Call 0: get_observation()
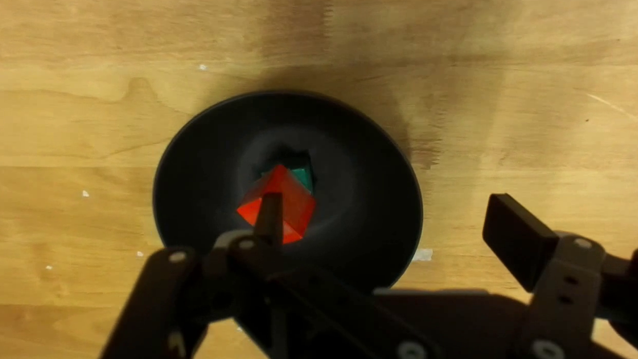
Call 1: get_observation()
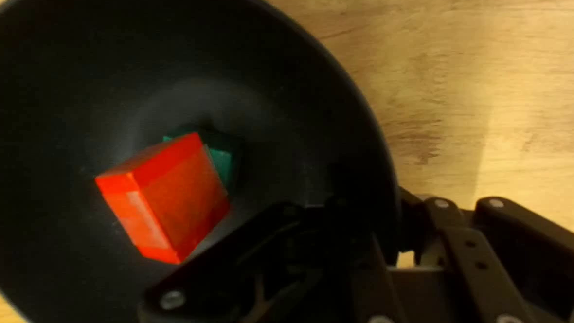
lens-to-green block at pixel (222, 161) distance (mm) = 177
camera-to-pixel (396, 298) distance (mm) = 77
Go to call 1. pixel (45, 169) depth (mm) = 166
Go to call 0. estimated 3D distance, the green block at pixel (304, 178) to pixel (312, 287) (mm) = 198
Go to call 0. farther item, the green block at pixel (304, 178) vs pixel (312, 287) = green block at pixel (304, 178)
